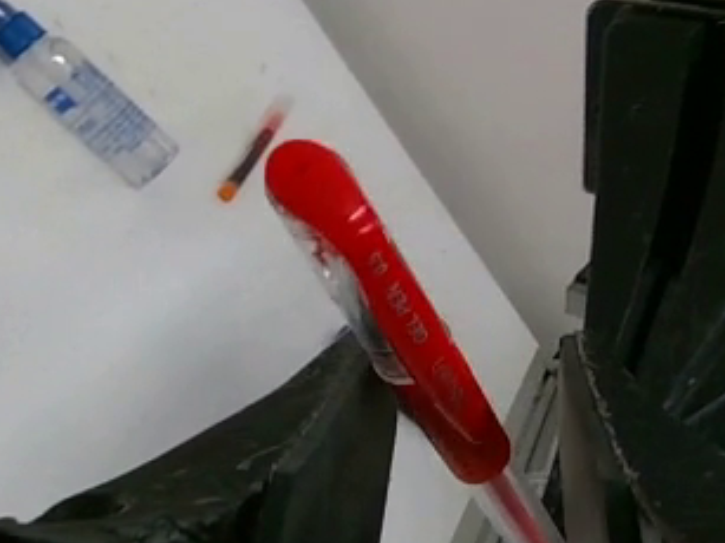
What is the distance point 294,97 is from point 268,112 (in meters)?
0.043

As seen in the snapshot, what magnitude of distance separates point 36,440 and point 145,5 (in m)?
0.326

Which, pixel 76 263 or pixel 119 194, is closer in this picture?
pixel 76 263

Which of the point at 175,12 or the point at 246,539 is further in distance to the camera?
the point at 175,12

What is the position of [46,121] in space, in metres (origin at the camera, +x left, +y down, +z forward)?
(0.164, -0.080, 0.518)

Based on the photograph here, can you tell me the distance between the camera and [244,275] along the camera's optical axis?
0.583 m

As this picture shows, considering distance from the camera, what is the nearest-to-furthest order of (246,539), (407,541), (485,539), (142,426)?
(246,539) → (142,426) → (407,541) → (485,539)

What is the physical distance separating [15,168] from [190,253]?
0.349 ft

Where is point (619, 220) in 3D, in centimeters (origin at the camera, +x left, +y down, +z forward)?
(-5.6, -1.1, 19.6)

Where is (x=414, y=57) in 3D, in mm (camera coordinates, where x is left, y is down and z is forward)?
(-49, -196, 848)

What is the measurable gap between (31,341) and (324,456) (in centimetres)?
37.6

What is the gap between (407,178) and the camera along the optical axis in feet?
2.661

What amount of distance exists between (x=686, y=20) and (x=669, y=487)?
13.5cm

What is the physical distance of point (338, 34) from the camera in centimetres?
86.8

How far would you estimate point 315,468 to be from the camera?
9.6 centimetres

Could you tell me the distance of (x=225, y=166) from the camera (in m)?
0.619

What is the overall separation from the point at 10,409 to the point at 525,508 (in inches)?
12.49

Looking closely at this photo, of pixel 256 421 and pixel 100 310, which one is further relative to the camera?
pixel 100 310

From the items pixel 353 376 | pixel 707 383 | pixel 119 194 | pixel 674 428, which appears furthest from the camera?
pixel 119 194

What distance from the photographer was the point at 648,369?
7.32 inches

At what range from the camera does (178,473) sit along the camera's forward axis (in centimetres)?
8.9

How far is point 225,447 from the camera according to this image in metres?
0.096

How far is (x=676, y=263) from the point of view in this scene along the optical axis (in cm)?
19.5
